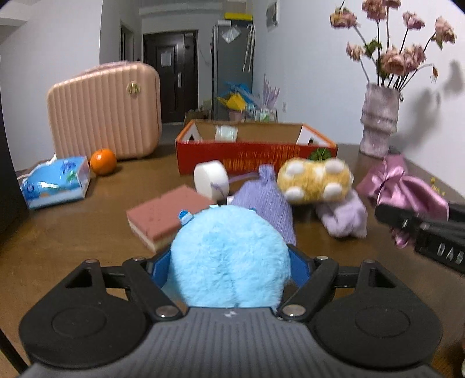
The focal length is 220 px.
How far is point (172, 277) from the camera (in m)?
0.112
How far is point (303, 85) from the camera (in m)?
1.444
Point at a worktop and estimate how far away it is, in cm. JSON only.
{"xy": [72, 241], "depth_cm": 24.0}
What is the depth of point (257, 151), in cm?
40.3
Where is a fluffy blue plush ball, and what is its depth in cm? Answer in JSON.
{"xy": [229, 256], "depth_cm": 11.4}
